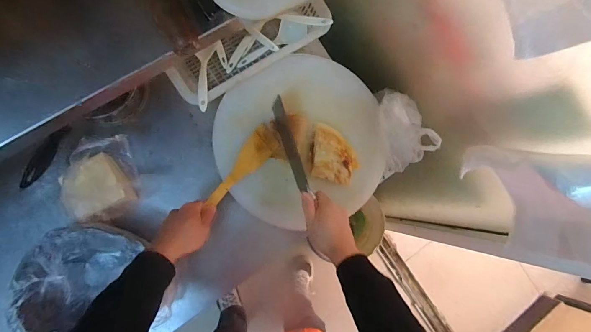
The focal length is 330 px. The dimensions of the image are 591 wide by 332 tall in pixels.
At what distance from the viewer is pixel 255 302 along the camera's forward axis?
1.38 metres

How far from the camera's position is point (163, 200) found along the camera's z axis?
67.1cm

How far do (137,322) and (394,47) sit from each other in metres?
0.66

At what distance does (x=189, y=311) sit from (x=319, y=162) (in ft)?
1.36

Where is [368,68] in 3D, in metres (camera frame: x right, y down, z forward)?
(0.169, -0.226, 0.759)

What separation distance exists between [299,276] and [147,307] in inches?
40.01

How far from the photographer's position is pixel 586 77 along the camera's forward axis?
409mm

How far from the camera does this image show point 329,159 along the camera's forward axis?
688mm

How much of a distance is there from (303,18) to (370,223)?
2.811 ft

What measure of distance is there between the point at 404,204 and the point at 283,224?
0.53 m

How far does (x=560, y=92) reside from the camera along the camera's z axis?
45.1cm

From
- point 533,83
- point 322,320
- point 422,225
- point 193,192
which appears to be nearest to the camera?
point 533,83

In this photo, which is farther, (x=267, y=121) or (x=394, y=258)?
(x=394, y=258)

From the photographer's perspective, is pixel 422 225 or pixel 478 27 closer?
pixel 478 27

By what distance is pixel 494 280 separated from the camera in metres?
1.67

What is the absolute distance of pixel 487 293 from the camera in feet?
5.45

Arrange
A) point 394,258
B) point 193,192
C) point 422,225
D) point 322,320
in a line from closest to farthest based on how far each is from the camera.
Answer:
point 193,192
point 422,225
point 322,320
point 394,258

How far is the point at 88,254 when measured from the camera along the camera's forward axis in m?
0.61

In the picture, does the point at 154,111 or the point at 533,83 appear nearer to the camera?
the point at 533,83

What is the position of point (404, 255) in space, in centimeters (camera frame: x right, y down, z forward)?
(57.9, 47.3, 173.1)

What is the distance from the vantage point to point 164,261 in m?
0.48

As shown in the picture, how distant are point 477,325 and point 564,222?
55.85 inches

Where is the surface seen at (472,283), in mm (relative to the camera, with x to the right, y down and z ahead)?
(903, 599, 1670)
